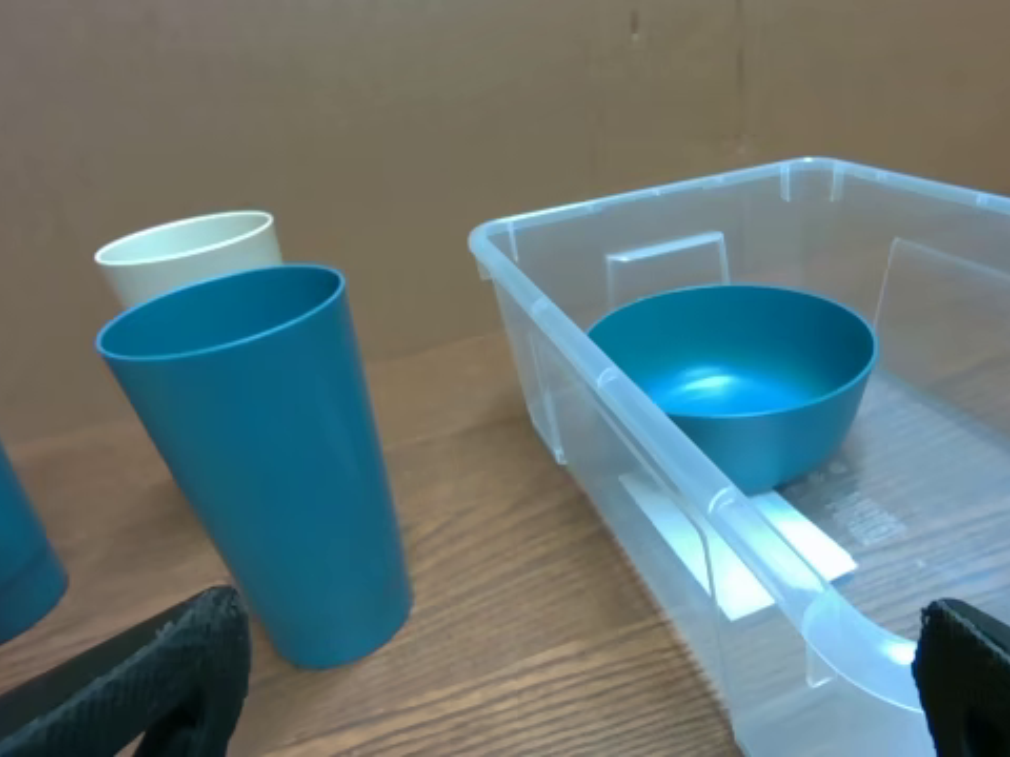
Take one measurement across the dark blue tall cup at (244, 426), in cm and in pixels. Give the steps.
Actual span ≈ 17.5 cm
Opposite edges: (213, 280), (296, 662)
Span in the image = √((296 − 213)² + (662 − 280)²) = 391 px
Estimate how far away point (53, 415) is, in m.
0.53
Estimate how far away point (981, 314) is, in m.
0.40
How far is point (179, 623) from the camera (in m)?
0.08
